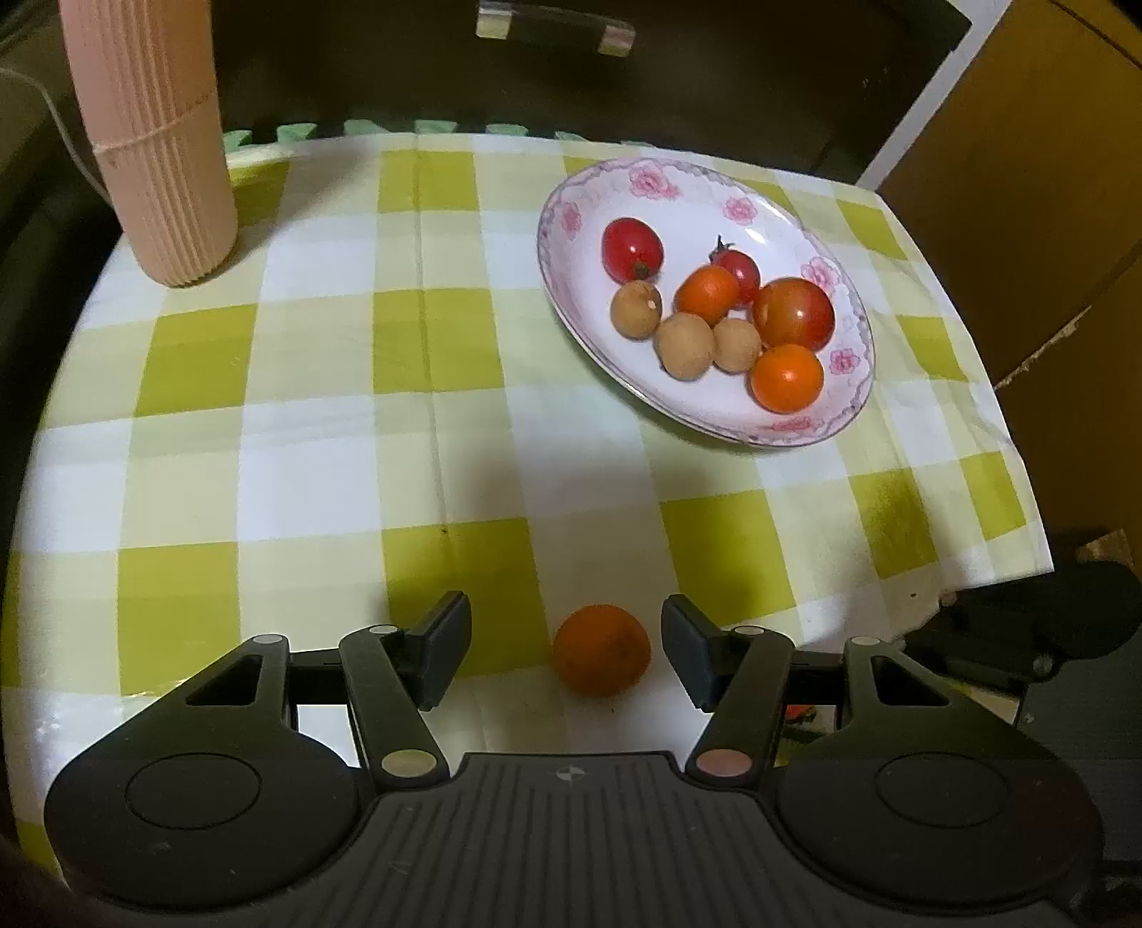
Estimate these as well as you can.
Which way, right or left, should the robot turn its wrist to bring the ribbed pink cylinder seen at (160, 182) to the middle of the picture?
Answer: left
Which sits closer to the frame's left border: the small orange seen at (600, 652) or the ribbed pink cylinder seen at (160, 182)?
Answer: the ribbed pink cylinder
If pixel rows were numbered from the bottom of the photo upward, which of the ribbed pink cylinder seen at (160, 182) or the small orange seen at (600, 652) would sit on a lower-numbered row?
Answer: the small orange
